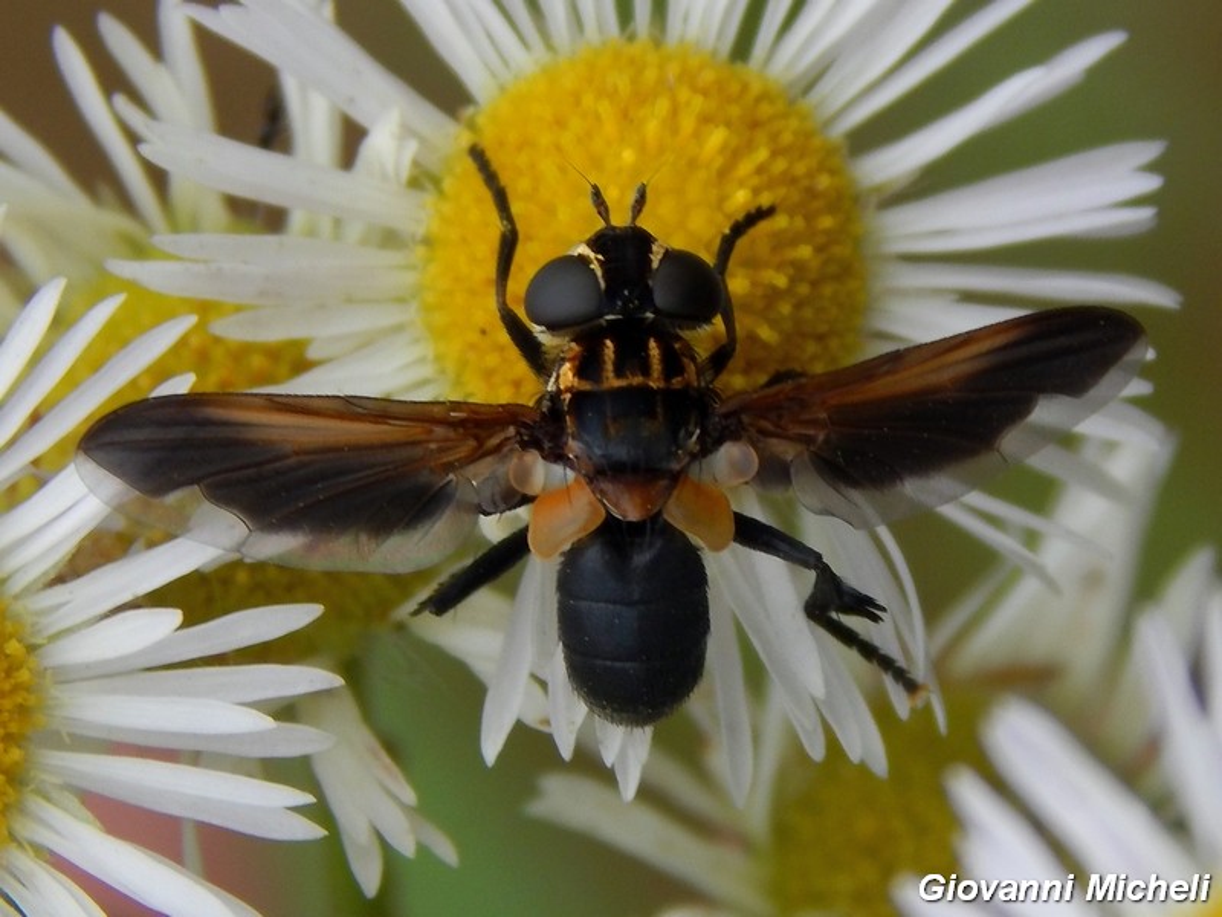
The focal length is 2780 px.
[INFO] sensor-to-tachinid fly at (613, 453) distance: 4.4 cm
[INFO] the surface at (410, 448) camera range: 4.5 cm
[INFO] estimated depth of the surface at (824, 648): 5.0 cm
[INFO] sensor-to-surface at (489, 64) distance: 5.2 cm
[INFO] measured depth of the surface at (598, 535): 4.5 cm
